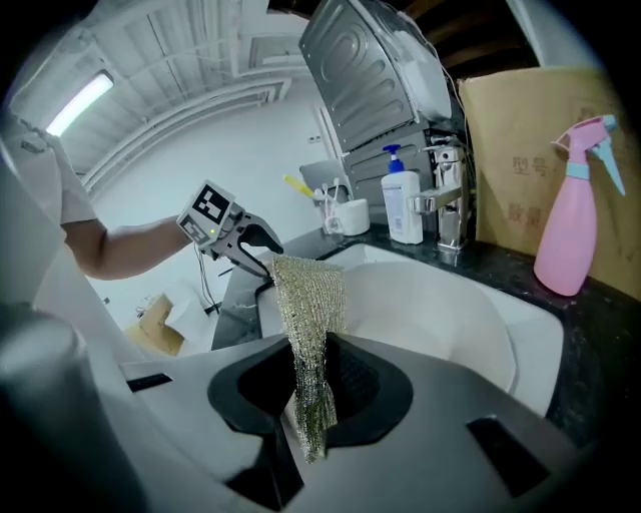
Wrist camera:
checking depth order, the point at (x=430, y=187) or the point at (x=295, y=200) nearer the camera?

The closer one is the point at (x=430, y=187).

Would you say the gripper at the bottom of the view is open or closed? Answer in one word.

Closed

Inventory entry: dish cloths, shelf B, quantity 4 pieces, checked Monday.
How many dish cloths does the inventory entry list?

4 pieces

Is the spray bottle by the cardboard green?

No, the spray bottle is pink.

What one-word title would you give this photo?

Washing

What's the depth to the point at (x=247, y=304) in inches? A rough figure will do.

Maybe 11 inches.

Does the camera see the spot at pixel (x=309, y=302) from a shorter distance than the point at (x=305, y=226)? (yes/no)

Yes

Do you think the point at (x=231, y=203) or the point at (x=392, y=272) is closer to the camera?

the point at (x=231, y=203)

